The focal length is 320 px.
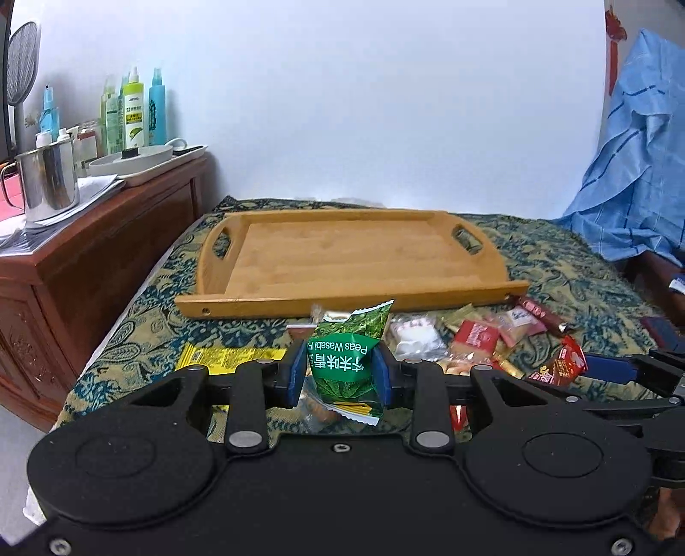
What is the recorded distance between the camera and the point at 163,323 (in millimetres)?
291

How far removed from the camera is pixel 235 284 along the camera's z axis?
0.337 metres

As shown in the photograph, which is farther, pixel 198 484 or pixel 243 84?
pixel 243 84

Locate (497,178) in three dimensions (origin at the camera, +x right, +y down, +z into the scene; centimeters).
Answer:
(38.0, -22.4, 69.0)

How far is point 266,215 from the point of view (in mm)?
496

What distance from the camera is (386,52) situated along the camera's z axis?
561 mm

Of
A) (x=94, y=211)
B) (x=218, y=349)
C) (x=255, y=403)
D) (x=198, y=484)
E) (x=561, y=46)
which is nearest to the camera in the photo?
(x=198, y=484)

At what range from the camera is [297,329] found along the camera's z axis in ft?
0.876

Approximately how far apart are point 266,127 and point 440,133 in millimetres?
385

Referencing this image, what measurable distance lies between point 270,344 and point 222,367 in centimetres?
5.4

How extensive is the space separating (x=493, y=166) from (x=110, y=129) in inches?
34.75

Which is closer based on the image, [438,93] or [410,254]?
[410,254]

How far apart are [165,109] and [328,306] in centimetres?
60.2

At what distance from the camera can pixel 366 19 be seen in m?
0.524

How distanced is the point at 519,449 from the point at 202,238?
0.517 metres

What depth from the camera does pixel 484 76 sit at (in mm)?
576

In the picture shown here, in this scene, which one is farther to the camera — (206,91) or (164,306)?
(206,91)

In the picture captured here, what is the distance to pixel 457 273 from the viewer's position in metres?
0.373

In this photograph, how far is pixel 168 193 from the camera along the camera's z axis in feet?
1.552

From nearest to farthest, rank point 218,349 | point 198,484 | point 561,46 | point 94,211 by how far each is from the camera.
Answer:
point 198,484 < point 218,349 < point 94,211 < point 561,46

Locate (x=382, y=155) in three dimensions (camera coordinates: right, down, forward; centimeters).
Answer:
(9.0, -25.4, 67.1)

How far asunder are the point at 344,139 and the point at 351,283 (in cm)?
42.7

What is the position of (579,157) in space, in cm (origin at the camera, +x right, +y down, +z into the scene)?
(64.9, -30.6, 65.2)
